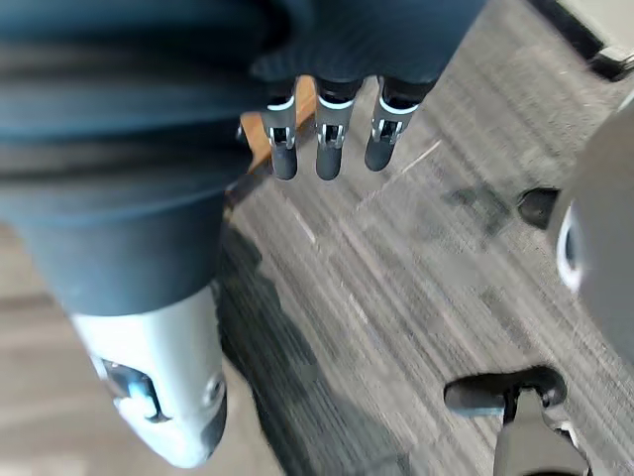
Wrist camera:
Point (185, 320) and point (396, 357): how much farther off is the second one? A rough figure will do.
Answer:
approx. 50 centimetres
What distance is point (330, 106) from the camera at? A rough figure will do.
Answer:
approx. 12 centimetres
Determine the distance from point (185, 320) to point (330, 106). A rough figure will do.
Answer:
approx. 10 centimetres
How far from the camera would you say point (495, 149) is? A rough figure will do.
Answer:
approx. 53 centimetres
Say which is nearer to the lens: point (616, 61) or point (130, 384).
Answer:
point (130, 384)
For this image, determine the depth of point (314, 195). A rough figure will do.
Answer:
approx. 67 centimetres
